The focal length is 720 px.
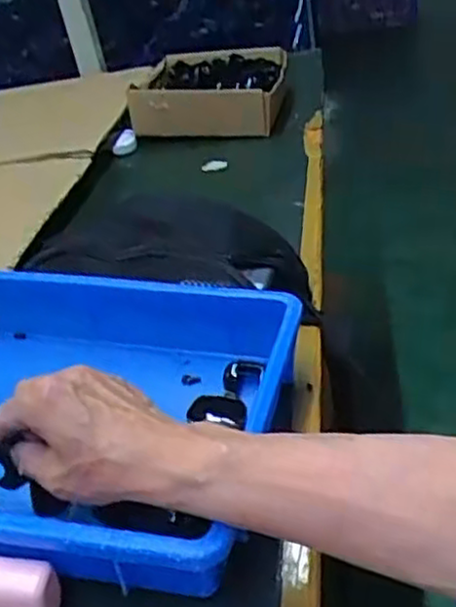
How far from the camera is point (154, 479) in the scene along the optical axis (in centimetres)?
38.1

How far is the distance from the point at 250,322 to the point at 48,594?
9.84 inches

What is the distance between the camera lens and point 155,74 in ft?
3.738

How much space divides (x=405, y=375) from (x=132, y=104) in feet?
2.838

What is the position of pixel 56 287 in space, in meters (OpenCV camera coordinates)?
(-0.142, -0.013, 0.603)

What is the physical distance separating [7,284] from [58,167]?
1.026 feet

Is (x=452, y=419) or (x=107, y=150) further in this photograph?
(x=452, y=419)

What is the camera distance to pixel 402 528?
1.091 feet

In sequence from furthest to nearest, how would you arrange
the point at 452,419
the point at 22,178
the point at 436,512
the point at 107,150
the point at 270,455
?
the point at 452,419 > the point at 107,150 > the point at 22,178 > the point at 270,455 > the point at 436,512

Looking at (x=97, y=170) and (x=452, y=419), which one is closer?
(x=97, y=170)

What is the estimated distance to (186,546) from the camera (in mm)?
381

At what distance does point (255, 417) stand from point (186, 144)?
0.547m

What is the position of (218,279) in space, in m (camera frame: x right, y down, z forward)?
(-0.007, -0.020, 0.604)

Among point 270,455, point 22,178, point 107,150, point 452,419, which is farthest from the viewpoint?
point 452,419

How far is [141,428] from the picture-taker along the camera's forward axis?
15.59 inches

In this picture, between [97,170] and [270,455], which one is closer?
[270,455]

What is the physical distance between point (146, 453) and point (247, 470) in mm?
57

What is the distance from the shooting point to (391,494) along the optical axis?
337 millimetres

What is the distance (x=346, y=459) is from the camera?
35.9cm

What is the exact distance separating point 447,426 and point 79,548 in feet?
4.151

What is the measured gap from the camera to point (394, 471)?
34.4 centimetres

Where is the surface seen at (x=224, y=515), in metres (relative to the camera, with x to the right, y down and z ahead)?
(-0.002, 0.111, 0.374)

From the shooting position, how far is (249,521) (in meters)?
0.371
